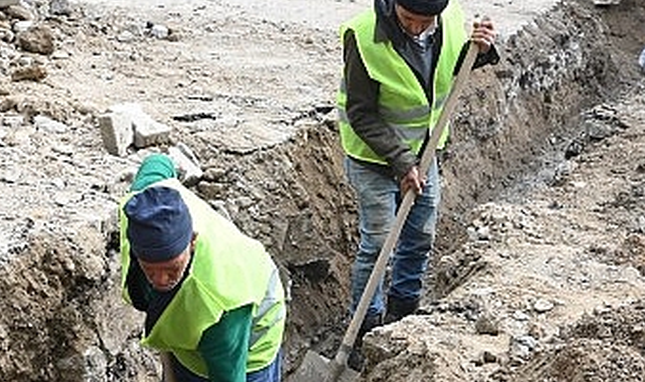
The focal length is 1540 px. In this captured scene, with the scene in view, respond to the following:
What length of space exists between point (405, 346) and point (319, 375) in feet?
4.49

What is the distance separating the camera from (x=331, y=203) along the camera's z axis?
8549 mm

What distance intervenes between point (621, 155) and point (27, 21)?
12.0ft

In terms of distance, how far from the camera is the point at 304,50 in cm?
988

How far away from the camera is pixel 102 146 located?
7.84 m

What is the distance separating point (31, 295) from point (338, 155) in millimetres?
2601

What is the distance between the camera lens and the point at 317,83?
9.23 meters

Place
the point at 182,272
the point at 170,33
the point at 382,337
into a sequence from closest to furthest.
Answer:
the point at 182,272 < the point at 382,337 < the point at 170,33

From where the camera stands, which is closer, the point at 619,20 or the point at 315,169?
the point at 315,169

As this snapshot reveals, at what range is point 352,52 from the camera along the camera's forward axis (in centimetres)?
717

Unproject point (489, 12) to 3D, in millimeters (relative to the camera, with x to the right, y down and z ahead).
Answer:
(1191, -1272, 11050)

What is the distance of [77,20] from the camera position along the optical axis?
9828mm

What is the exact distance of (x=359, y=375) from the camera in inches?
286

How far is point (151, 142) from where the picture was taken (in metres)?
7.91

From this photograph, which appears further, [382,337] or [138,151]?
[138,151]

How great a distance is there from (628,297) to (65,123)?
311 centimetres

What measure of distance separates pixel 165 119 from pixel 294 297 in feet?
3.96

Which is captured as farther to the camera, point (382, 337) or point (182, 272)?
point (382, 337)

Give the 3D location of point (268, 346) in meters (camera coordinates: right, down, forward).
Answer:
(-0.20, 0.58, 5.70)

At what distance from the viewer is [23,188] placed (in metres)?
7.23

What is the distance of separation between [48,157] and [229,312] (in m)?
2.73

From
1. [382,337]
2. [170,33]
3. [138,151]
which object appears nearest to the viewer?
[382,337]

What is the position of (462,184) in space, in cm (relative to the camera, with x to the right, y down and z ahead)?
(87, -4, 955)
